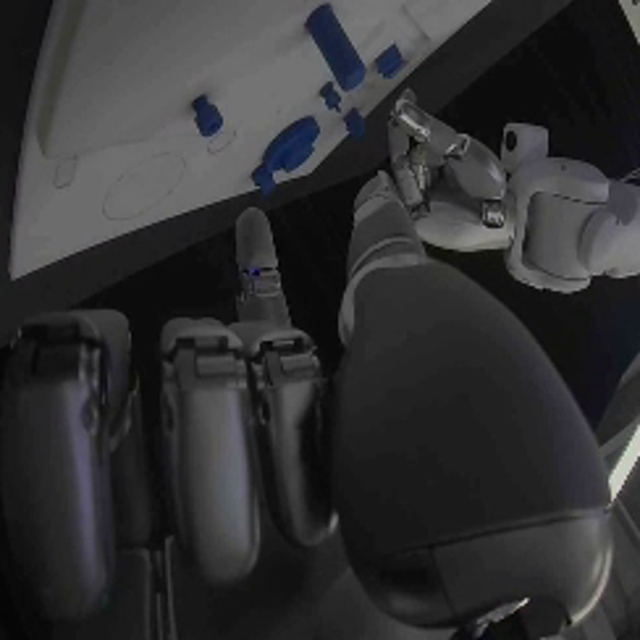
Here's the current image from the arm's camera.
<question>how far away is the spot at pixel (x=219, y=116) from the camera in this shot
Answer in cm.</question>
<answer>16.2 centimeters</answer>
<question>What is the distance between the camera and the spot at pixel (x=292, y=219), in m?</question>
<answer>0.860 meters</answer>
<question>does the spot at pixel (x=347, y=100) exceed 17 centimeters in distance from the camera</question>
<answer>Yes</answer>
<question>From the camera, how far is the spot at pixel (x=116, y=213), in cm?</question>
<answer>22.3 centimeters</answer>
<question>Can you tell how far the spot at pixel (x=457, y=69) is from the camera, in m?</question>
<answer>0.505 meters</answer>
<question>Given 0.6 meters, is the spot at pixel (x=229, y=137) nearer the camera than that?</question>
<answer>Yes</answer>
